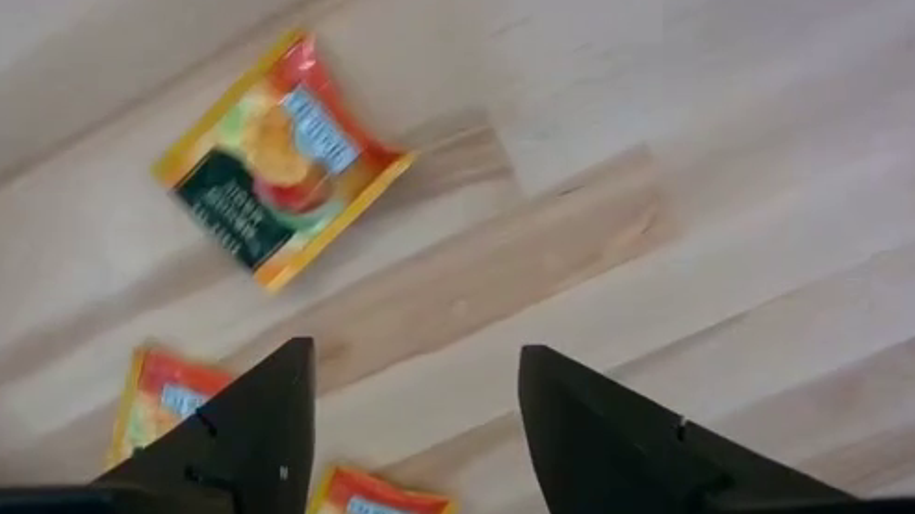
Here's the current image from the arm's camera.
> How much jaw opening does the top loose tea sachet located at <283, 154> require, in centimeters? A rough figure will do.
7 centimeters wide.
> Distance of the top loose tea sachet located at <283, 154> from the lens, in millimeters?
It's 215 millimeters away.
